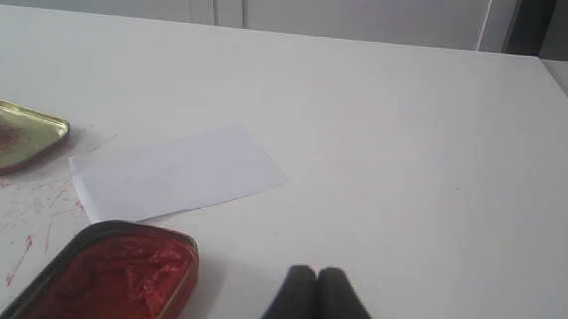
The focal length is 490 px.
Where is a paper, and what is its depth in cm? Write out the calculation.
Position in the image: (217, 166)
Opposite edges: (78, 193), (267, 157)
Size in pixels = √((267 - 78)² + (193 - 157)²) = 192 px
Real size ≈ 15.6 cm
Depth = focal length × real size / size in pixels = 490 × 15.6 / 192 = 39.8 cm
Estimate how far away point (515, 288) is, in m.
0.334
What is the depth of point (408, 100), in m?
0.552
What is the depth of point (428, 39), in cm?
105.0
